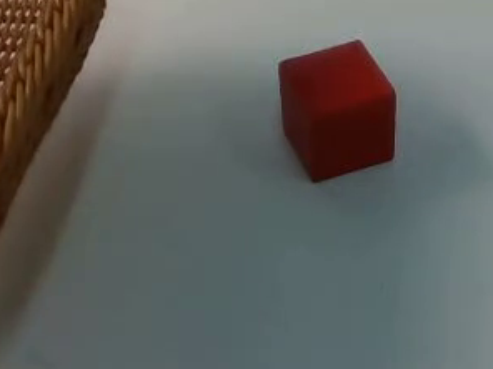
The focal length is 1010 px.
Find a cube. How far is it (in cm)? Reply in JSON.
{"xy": [335, 107], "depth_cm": 52.4}
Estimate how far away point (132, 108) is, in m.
0.611
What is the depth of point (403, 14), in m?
0.658
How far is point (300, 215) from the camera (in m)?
0.543
